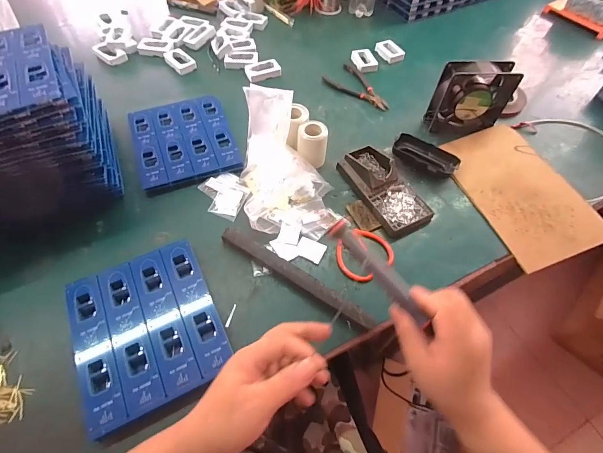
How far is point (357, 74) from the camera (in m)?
0.708
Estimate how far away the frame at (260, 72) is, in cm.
73.5
